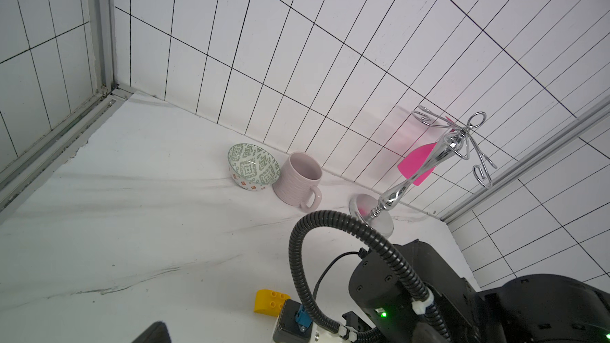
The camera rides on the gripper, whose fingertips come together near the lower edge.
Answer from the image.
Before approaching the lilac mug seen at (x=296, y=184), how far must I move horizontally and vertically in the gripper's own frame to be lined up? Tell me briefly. Move 0.01 metres to the right and 0.11 metres down.
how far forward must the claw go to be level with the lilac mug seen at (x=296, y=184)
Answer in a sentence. To be level with the lilac mug seen at (x=296, y=184), the gripper must still advance 0.41 metres.
